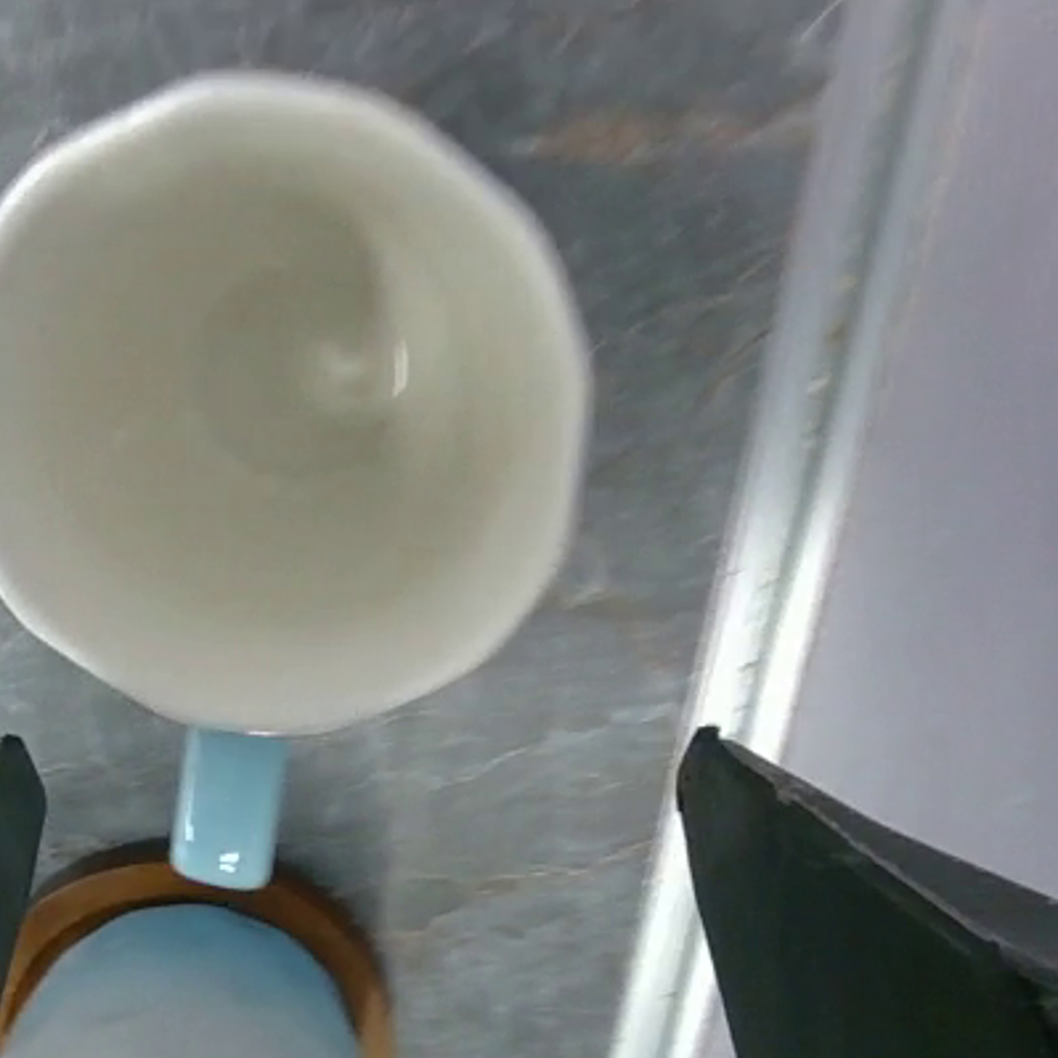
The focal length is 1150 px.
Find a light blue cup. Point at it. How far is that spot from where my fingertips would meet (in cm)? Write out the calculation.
Where the fingertips would meet: pixel (358, 764), depth ≈ 15.0 cm
Light blue cup: pixel (263, 380), depth ≈ 25.3 cm
Ahead = object depth - fingertip depth = 25.3 - 15.0 = 10.3 cm
Right of the fingertips ≈ -2.2 cm
Down from the fingertips ≈ -7.3 cm
Distance = √(ahead² + right² + down²) = √(10.3² + (-2.2)² + (-7.3)²) = 12.8 cm
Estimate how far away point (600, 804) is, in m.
0.294
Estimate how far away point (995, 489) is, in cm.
24.3
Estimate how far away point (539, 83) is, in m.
0.245
